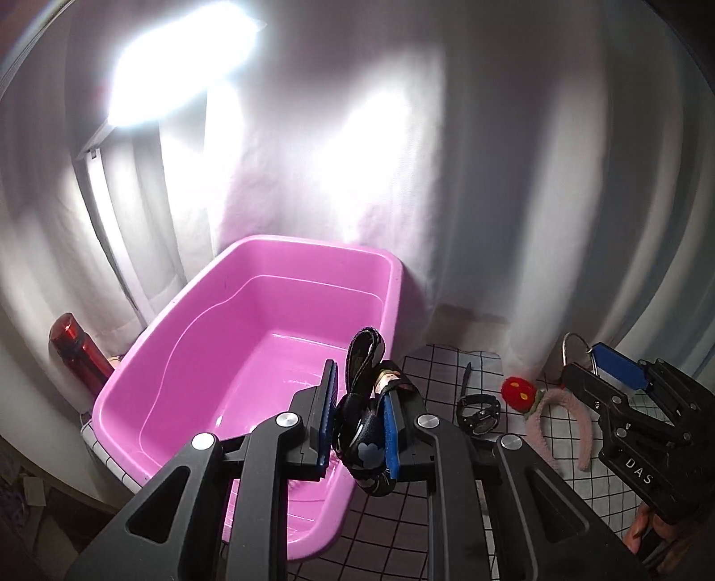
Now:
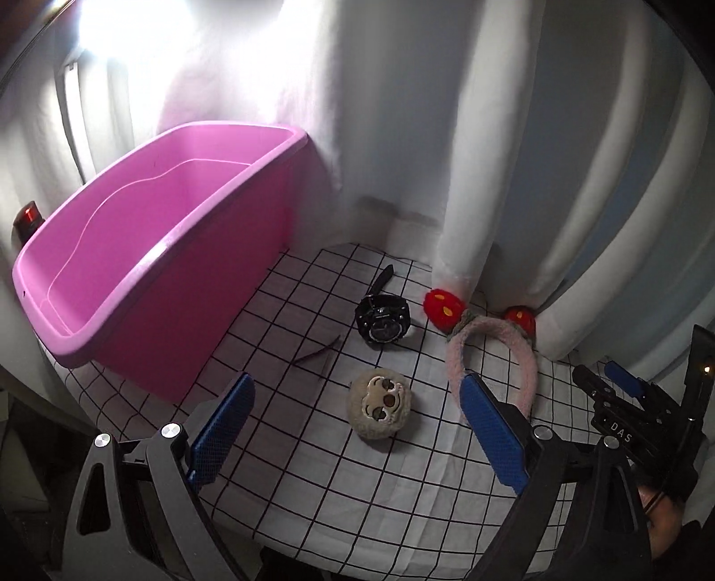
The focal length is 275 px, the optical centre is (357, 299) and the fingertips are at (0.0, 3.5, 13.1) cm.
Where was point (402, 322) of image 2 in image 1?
[497, 417]
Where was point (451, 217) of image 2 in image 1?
[524, 320]
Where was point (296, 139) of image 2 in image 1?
[398, 269]
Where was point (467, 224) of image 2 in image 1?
[540, 327]
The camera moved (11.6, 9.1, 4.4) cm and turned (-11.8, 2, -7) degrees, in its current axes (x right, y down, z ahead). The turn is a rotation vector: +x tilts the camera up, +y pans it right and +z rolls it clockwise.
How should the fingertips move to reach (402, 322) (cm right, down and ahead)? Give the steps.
Match in image 1: (497, 417)
Lens distortion: too large to triangulate
Depth ~ 31.8 cm
Right of the camera = (x - centre x) * depth / focal length = (402 - 357) * 31.8 / 275 = 5.2 cm
Down from the camera = (y - centre y) * depth / focal length = (322 - 299) * 31.8 / 275 = 2.7 cm
From the fingertips = (right, down, depth) - fingertips = (5.2, 2.7, 31.8) - (0.0, 3.5, 13.1) = (5.2, -0.8, 18.7) cm
Between the fingers? no
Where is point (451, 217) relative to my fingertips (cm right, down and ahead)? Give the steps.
Match in image 1: (524, 320)
Lens distortion: too large to triangulate
Depth ~ 31.1 cm
Right of the camera ~ 11.4 cm
Down from the camera ~ -10.0 cm
From the fingertips = (right, down, depth) - fingertips = (11.4, -10.0, 31.1) - (0.0, 3.5, 13.1) = (11.4, -13.5, 18.0) cm
Between the fingers? no
